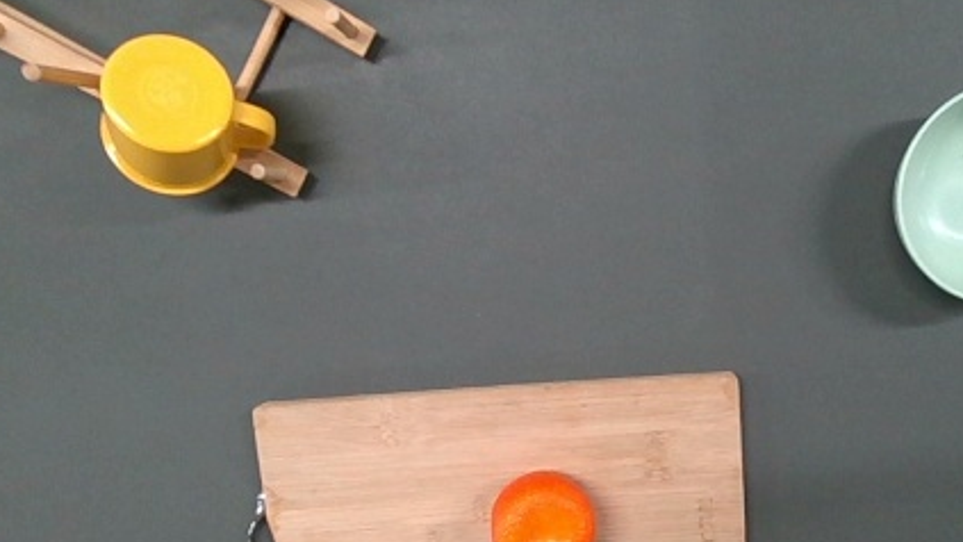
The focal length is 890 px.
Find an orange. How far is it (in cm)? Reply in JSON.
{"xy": [540, 511], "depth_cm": 55.7}
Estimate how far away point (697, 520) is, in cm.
61.2
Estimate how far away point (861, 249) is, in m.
0.592
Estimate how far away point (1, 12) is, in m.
0.522
